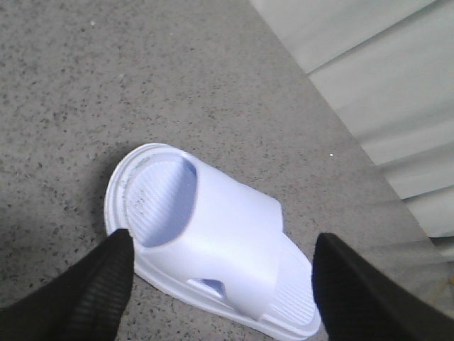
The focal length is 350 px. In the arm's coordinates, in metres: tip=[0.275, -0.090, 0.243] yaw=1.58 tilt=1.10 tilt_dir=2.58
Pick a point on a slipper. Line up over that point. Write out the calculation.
Slipper: pixel (213, 248)
Going straight down, the gripper lands at: (52, 287)
Error right in the image ~ 0.075 m
Error up in the image ~ 0.027 m
Image right, in the arm's axes = (cos(yaw), sin(yaw)) = (cos(1.58), sin(1.58)) = (-0.009, 1.000)
Image up, in the arm's axes = (-sin(yaw), cos(yaw)) = (-1.000, -0.009)
Move = error right * image right + error up * image up = 0.075 * (-0.009, 1.000) + 0.027 * (-1.000, -0.009) = (-0.028, 0.075) m
Target = tip + move = (0.275, -0.090) + (-0.028, 0.075) = (0.247, -0.015) m
Distance to move = sqrt((-0.028)**2 + 0.075**2) = 0.080 m
Lined up before the move (within 0.02 m)? 0.080 >= 0.02, so no
